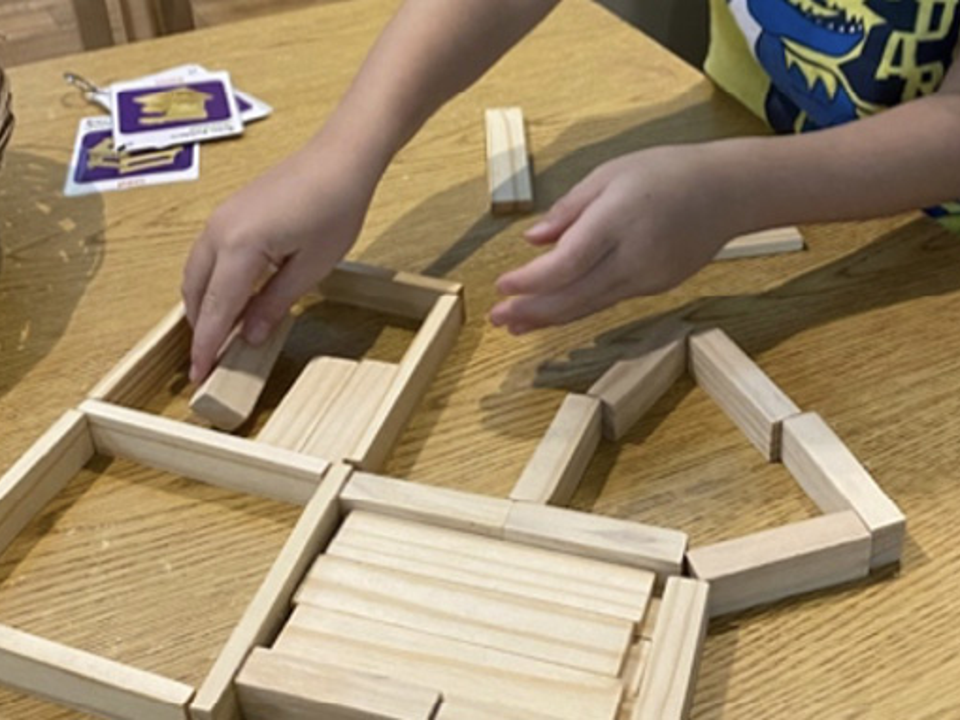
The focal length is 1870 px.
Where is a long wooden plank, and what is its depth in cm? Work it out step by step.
Pixel: (470, 613)
Edge pixels: (308, 579), (625, 651)
Apparent size = √((625 - 308)² + (651 - 579)²) = 325 px
Actual size ≈ 13.2 cm
Depth = focal length · actual size / apparent size = 1870 · 13.2 / 325 = 76.0 cm
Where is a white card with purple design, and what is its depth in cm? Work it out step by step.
Pixel: (123, 164)
Edge pixels: (70, 159), (197, 166)
Apparent size = √((197 - 70)² + (166 - 159)²) = 127 px
Actual size ≈ 7.3 cm
Depth = focal length · actual size / apparent size = 1870 · 7.3 / 127 = 107.5 cm
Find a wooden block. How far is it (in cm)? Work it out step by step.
Pixel: (438, 647)
Edge pixels: (291, 617), (615, 681)
Apparent size = √((615 - 291)² + (681 - 617)²) = 330 px
Actual size ≈ 13.3 cm
Depth = focal length · actual size / apparent size = 1870 · 13.3 / 330 = 75.4 cm
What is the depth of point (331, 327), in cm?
94.5
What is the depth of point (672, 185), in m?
0.870
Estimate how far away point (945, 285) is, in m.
0.941
